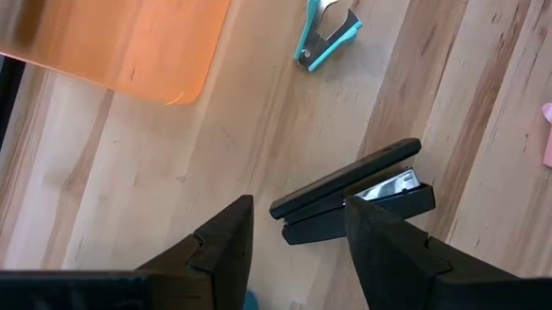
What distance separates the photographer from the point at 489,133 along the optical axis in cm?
24.3

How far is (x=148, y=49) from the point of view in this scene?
0.28 meters

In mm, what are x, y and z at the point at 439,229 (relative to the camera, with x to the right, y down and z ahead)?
(131, 60, 245)

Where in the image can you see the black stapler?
(355,190)

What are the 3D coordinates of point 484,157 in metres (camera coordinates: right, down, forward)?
(0.166, 0.002, 0.243)

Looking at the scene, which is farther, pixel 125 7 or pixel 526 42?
pixel 125 7

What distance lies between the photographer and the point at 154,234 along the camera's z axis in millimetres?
271

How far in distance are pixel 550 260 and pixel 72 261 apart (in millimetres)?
407

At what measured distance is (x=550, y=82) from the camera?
24.0cm

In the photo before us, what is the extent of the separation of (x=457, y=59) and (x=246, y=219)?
0.24m

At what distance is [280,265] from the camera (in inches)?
10.17

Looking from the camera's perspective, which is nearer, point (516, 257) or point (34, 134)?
point (516, 257)

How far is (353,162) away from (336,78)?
0.232 feet

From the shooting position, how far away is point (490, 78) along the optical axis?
0.802 ft

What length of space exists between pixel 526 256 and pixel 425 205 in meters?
0.10

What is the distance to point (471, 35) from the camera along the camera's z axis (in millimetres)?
247

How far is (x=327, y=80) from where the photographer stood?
0.26 meters

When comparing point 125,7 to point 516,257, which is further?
point 125,7
